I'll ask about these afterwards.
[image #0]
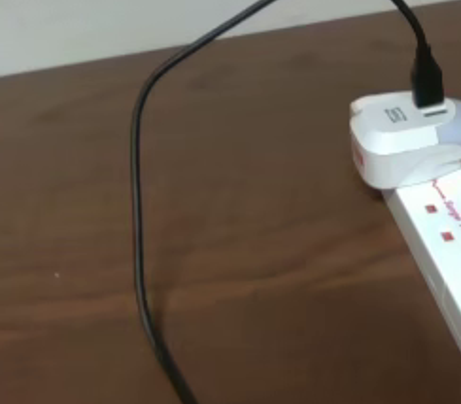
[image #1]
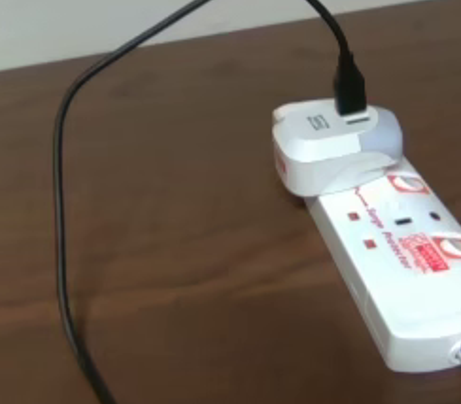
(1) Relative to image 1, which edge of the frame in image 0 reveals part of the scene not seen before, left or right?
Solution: left
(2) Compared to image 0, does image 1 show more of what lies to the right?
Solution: yes
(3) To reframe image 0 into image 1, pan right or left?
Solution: right
